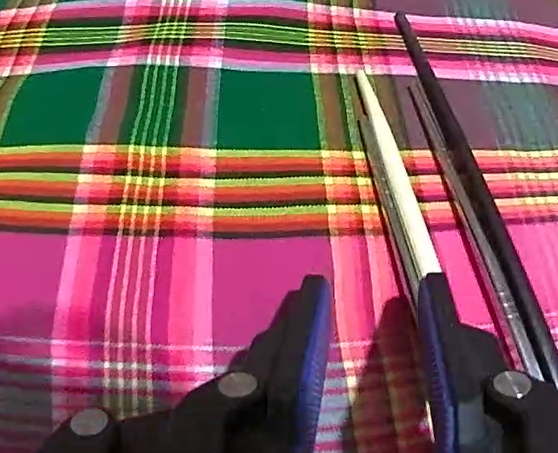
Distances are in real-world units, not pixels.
Operator: What is the distance between the spot at pixel (159, 327) and the spot at pixel (110, 158), measured point to point? Say it as you would aloud.
Robot: Fifty-seven millimetres.
Operator: what depth is the spot at pixel (100, 213) at
Say it as you would aloud.
Robot: One hundred forty millimetres.
Operator: Depth of the spot at pixel (439, 394) from the viewer? Say it as you would aloud.
Robot: Eighty-three millimetres.
Operator: How much larger is the depth of the spot at pixel (110, 158) than that of the spot at pixel (159, 327)? Say it as you would aloud.
Robot: Twenty-four millimetres.
Operator: What is the distance between the camera and the spot at pixel (375, 135)? Say it as you would aloud.
Robot: One hundred fifty-nine millimetres.
